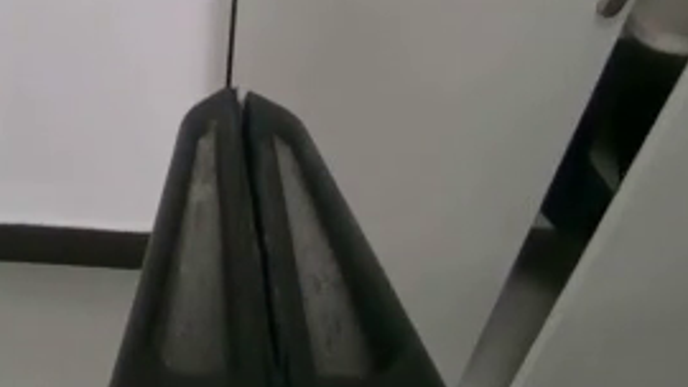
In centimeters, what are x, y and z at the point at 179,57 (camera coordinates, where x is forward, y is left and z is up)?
(83.5, 16.7, 13.9)

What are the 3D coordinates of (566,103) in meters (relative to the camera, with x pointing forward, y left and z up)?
(0.580, -0.140, 0.060)

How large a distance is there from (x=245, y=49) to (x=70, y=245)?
600mm

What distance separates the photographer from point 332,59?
20.62 inches

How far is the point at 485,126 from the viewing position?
23.04 inches

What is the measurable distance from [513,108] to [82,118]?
494 mm

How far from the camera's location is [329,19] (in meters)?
0.500

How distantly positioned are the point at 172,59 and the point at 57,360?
1.265ft

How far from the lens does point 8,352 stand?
0.940 metres

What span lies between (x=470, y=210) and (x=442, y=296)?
0.108 metres

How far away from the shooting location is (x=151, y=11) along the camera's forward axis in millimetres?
793

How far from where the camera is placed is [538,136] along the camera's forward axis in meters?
0.600

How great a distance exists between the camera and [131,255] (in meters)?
1.003

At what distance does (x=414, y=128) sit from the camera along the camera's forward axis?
0.578 meters

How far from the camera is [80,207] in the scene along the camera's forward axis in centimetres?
97.7

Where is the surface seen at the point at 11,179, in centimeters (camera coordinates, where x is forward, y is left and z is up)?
(93.2, 38.8, 1.6)
